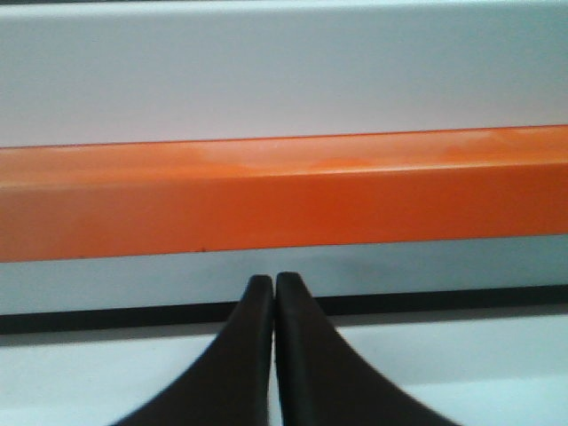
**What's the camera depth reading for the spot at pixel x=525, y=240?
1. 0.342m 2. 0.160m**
2. 0.160m

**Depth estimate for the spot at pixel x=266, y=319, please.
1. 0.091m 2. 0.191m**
1. 0.091m

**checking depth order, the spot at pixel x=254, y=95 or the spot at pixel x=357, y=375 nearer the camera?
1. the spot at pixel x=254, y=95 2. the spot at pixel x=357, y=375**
2. the spot at pixel x=357, y=375

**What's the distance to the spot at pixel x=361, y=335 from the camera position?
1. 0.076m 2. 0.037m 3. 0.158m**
3. 0.158m

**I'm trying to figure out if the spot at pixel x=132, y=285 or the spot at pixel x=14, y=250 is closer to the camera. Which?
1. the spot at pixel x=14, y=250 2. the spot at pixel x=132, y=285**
1. the spot at pixel x=14, y=250

